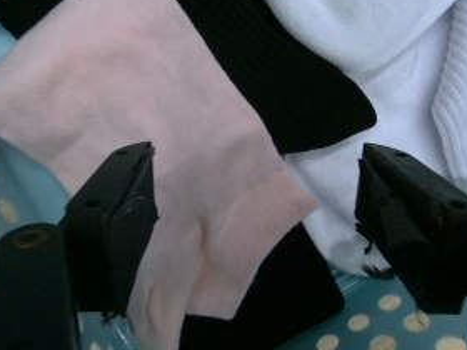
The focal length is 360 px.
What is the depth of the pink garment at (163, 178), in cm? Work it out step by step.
Real size ≈ 12.2 cm
Edges: (42, 21), (248, 287)
Size in the image = √((248 - 42)² + (287 - 21)²) = 336 px
Distance = focal length · real size / size in the image = 360 · 12.2 / 336 = 13.1 cm
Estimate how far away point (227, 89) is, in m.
0.13
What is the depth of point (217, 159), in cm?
12.9
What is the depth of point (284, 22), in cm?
13.7
